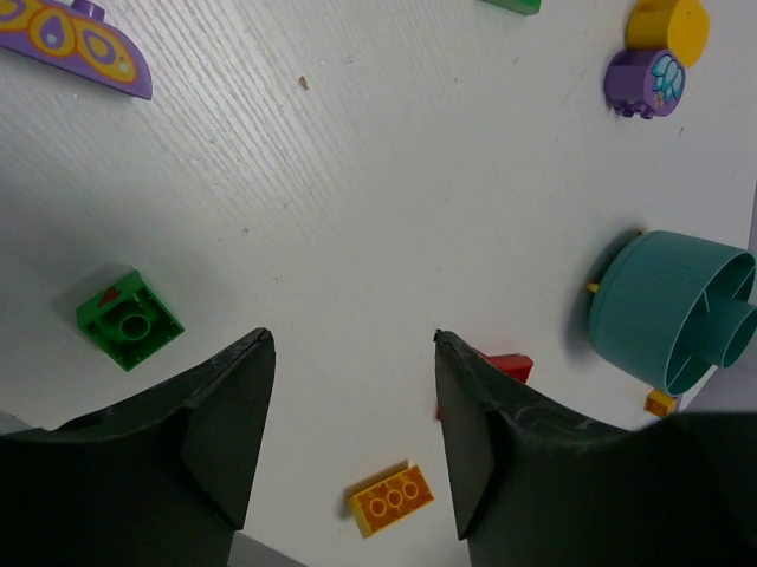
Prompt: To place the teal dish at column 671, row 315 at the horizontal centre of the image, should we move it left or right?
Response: left

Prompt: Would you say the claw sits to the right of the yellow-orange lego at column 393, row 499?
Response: no

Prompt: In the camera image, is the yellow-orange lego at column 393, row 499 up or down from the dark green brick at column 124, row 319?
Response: down

